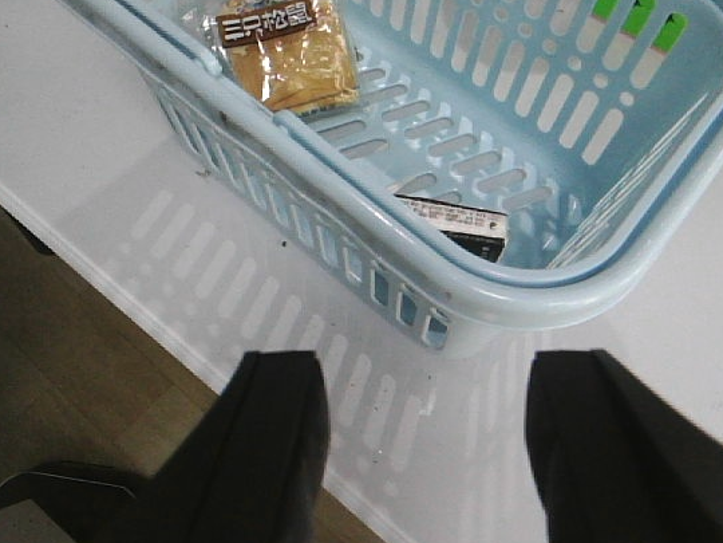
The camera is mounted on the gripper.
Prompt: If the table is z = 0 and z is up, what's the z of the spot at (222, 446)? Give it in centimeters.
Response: 29.9 cm

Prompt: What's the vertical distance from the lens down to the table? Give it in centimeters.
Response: 39.4 cm

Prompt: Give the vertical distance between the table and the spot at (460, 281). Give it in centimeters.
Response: 18.7 cm

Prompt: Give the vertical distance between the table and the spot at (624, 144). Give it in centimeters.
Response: 6.9 cm

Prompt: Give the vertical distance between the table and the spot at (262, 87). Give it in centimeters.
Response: 5.0 cm

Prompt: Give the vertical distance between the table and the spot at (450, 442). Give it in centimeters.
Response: 0.0 cm

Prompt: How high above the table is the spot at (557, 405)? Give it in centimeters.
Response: 29.8 cm

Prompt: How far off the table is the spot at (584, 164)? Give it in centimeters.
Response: 2.7 cm

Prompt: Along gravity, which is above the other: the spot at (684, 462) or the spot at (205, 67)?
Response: The spot at (684, 462)

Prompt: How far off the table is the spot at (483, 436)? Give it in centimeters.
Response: 0.0 cm

